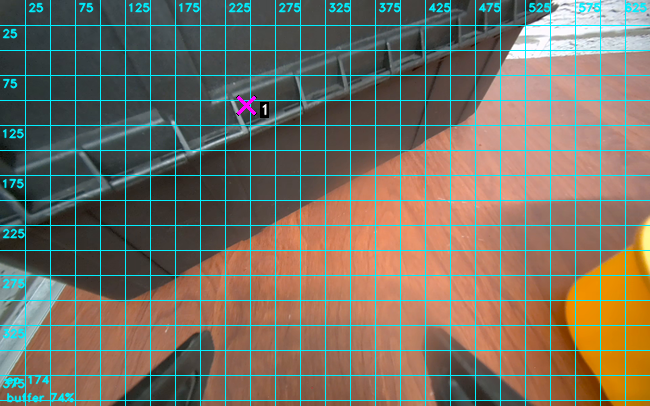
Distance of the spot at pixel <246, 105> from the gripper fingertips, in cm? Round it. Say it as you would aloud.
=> ten centimetres
